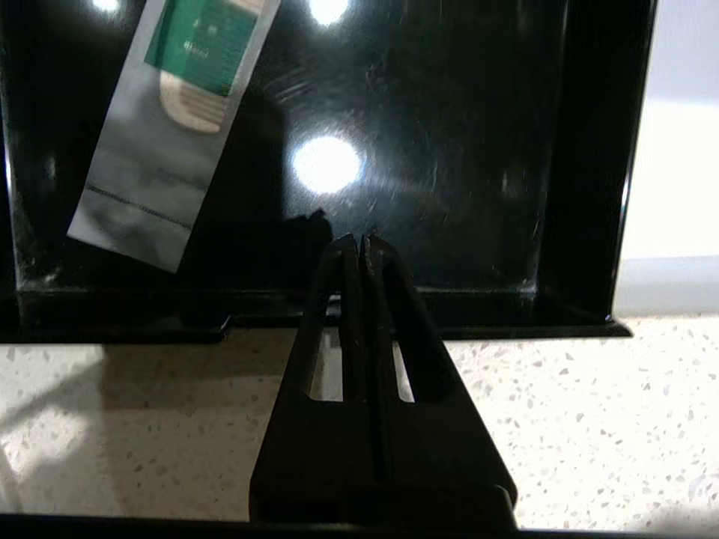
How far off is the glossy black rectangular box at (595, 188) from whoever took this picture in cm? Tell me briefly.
Close to 17.0 centimeters.
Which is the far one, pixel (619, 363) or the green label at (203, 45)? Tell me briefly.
Farther: pixel (619, 363)
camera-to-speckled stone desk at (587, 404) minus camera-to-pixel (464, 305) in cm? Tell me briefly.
Approximately 3.9 centimeters.
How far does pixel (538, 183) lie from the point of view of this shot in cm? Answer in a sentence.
It's 18.8 centimeters away.
